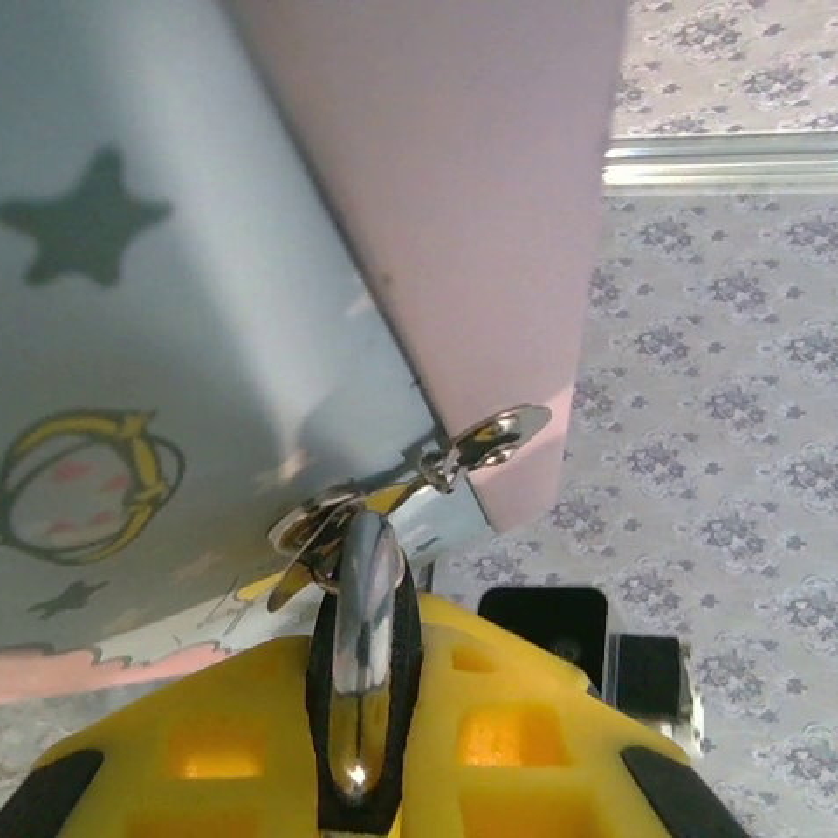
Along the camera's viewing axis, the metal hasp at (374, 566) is 7.2 centimeters out.
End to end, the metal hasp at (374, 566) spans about 2.8 centimeters.
